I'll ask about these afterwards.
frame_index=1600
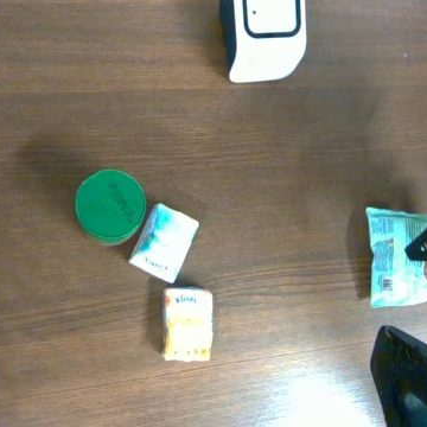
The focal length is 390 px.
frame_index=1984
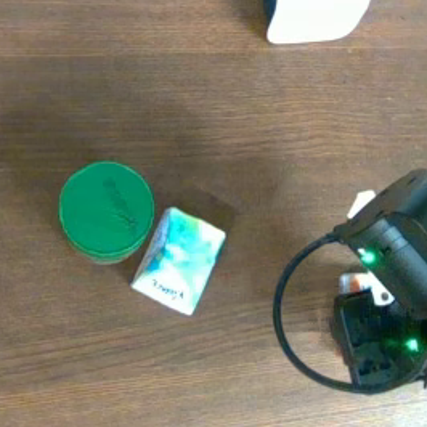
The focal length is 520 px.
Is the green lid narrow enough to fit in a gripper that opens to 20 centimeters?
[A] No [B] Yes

B

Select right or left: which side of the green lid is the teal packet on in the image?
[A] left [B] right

B

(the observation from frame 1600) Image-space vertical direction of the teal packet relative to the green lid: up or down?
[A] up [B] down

B

